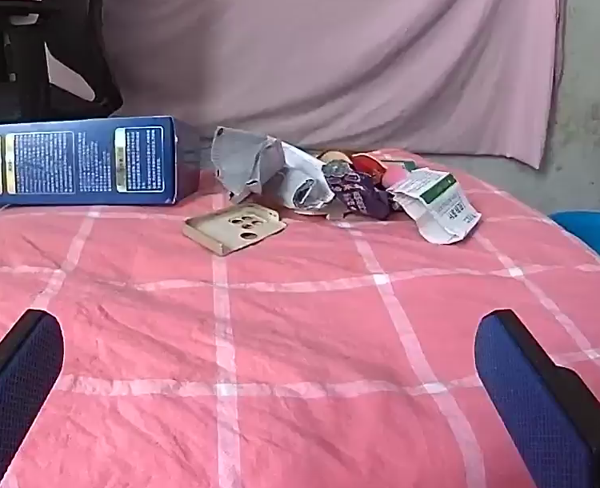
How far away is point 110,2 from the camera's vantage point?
105.8 cm

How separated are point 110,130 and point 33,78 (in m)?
0.44

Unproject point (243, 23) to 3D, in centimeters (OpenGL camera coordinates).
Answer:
(-13.7, 54.8, -113.3)

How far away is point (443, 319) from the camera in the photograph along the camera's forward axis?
282 mm

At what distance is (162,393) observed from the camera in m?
0.21

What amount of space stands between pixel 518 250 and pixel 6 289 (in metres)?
0.36

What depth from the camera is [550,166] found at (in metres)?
1.45

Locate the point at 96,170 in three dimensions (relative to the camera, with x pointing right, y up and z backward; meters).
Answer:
(-0.169, 0.058, -0.381)

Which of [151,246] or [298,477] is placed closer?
[298,477]

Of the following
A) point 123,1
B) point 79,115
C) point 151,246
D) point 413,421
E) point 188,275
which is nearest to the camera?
point 413,421

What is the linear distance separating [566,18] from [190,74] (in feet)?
3.77

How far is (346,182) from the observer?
387 mm

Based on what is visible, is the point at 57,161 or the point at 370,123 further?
the point at 370,123

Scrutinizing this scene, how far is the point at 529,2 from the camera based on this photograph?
3.839 feet

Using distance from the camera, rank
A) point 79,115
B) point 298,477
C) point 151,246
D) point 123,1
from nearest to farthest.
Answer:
point 298,477 → point 151,246 → point 79,115 → point 123,1

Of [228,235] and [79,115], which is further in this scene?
[79,115]

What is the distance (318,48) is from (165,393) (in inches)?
44.18

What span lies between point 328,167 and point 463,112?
3.451 feet

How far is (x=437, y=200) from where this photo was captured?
1.249ft

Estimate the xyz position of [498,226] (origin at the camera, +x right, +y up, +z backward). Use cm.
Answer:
(17.4, 1.1, -40.8)

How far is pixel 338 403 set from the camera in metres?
0.22

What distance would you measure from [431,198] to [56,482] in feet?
1.05

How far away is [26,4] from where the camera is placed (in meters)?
0.61
